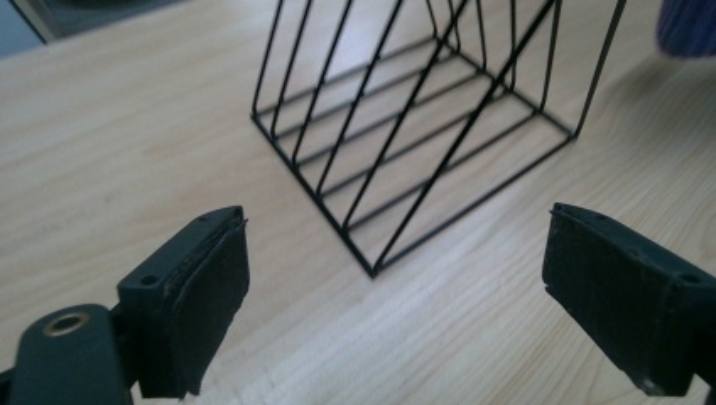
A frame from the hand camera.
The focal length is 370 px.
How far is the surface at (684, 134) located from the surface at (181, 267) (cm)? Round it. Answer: It comes to 36 cm.
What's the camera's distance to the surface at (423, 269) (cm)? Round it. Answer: I'd say 22 cm.
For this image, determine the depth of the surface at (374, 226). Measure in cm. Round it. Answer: Approximately 23 cm.
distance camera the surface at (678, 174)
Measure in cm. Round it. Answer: Looks like 26 cm.
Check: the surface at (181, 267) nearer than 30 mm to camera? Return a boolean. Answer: False
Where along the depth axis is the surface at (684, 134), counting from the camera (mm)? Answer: Its depth is about 278 mm.
